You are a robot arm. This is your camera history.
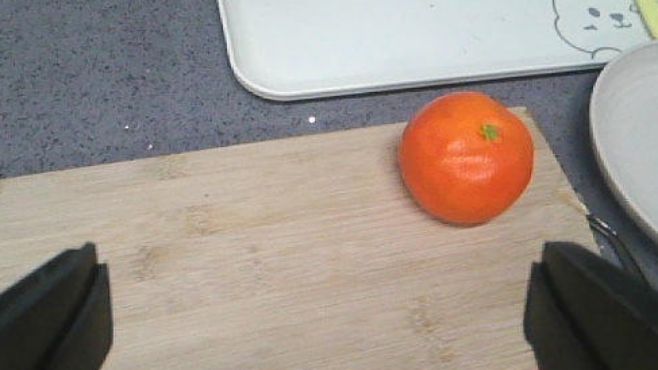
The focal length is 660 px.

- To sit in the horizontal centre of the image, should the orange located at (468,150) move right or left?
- left
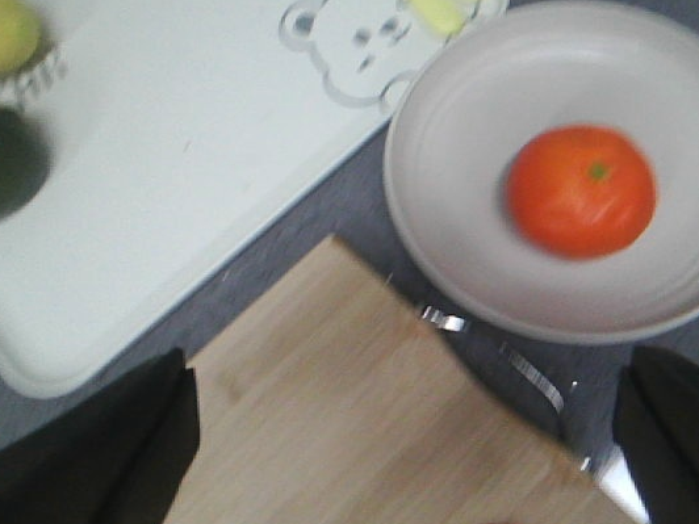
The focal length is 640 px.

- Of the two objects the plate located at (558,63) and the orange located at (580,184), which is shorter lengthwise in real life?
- the orange
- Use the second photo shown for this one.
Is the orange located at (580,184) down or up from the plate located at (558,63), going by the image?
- down
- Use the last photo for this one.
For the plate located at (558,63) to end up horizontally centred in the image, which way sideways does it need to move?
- left
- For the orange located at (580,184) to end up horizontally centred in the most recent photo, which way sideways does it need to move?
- left
